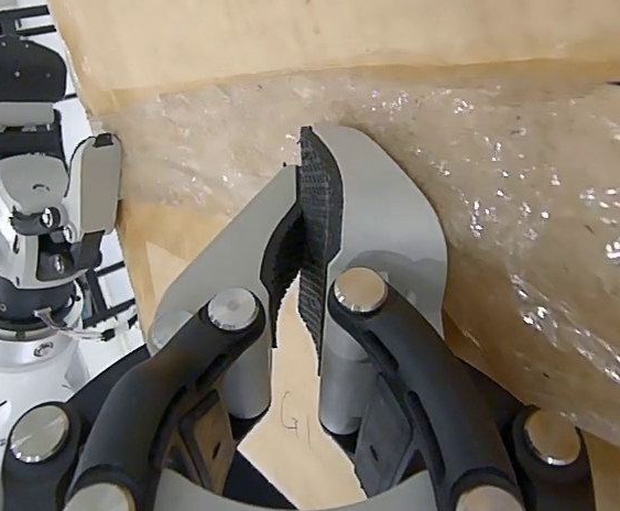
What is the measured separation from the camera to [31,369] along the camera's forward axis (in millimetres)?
348

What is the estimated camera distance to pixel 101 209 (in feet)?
0.823

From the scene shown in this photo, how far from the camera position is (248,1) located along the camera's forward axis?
0.112 meters

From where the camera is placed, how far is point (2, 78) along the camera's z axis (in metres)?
0.289

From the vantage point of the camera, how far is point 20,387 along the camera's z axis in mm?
348

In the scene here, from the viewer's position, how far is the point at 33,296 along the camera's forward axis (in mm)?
317

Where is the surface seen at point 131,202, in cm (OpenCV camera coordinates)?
(-9.2, -2.6, 26.5)

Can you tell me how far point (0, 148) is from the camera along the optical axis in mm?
300

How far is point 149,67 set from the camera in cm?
17.5

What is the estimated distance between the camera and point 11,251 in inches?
11.49
